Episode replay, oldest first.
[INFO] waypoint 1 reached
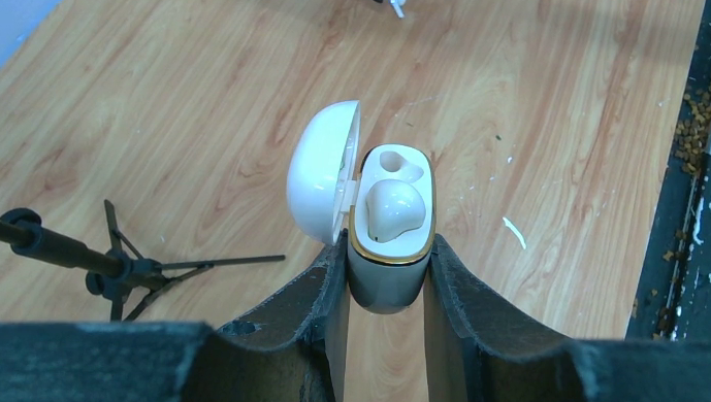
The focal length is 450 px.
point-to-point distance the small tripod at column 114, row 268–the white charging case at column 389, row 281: 29.4 centimeters
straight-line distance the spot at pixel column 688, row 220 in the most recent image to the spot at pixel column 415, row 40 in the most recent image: 32.1 centimeters
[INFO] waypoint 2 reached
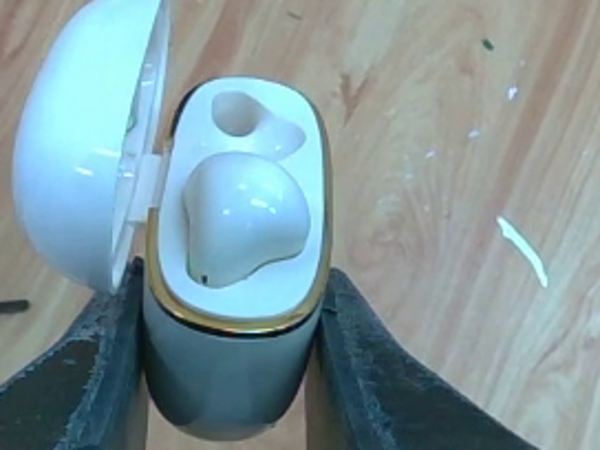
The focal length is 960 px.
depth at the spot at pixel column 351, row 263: 40.3 centimeters
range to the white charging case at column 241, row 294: 10.9 centimeters
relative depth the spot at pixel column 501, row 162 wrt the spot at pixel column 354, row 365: 30.9 centimeters
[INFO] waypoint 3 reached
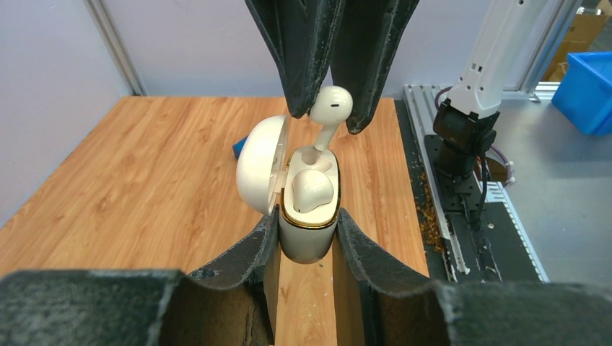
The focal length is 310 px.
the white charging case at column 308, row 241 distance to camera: 11.1 centimeters
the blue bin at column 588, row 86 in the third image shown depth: 62.2 centimeters
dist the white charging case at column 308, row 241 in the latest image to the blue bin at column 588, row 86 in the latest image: 78.4 centimeters
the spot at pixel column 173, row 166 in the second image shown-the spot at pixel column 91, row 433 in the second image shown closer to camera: the spot at pixel column 91, row 433 in the second image shown
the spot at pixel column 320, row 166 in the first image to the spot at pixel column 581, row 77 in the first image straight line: 42.4 centimeters
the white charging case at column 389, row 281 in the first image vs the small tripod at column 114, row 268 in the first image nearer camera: the white charging case
